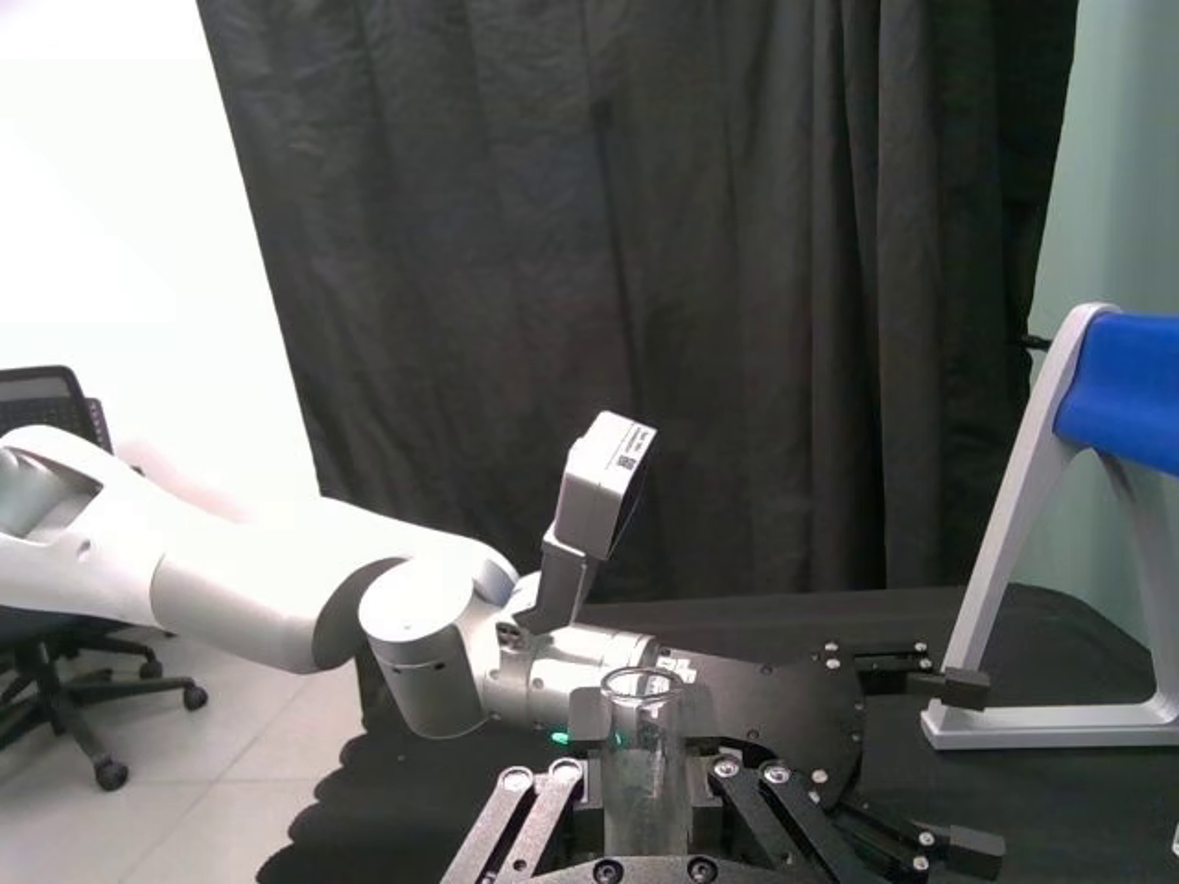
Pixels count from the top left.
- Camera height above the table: 31.2cm
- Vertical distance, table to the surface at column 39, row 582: 17.5cm
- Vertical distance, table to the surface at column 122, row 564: 18.3cm
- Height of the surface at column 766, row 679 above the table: 13.0cm
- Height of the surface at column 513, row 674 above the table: 13.6cm
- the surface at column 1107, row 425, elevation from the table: 21.6cm
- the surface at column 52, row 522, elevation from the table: 20.4cm
